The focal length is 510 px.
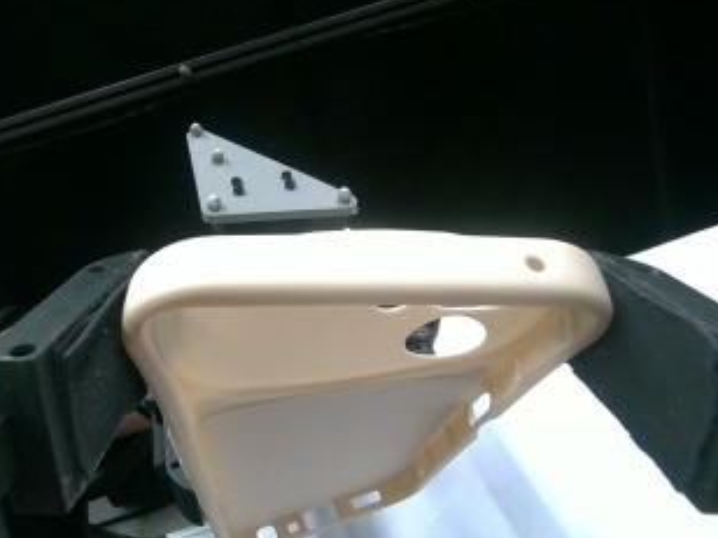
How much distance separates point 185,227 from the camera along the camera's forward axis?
1015 millimetres

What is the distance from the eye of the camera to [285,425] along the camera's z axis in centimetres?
9.8

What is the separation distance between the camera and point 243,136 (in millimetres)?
987

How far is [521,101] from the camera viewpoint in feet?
3.725

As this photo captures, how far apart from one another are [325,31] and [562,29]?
1.753 feet

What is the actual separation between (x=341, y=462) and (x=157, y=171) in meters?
0.956

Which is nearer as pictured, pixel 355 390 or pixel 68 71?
pixel 355 390

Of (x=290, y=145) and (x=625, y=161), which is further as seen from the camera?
(x=625, y=161)

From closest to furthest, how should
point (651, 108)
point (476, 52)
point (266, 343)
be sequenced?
point (266, 343) → point (476, 52) → point (651, 108)

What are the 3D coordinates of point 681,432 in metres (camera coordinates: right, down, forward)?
(0.046, 0.023, 0.076)

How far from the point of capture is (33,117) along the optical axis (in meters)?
0.891

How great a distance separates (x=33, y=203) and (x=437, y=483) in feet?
3.202

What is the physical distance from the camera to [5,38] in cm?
87.7

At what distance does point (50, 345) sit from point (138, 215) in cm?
100.7

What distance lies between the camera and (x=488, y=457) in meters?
0.292

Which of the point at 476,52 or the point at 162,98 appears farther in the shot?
the point at 476,52

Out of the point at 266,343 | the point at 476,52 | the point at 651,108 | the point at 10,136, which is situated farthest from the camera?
the point at 651,108

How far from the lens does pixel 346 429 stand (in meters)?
0.111

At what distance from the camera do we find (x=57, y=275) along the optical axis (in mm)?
974

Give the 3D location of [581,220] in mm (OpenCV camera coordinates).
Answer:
(534, -118, 1265)

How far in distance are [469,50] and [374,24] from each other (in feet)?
0.744

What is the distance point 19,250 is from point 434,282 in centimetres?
111.3

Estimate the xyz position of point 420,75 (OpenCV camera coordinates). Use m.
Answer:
(0.125, -0.398, 1.050)
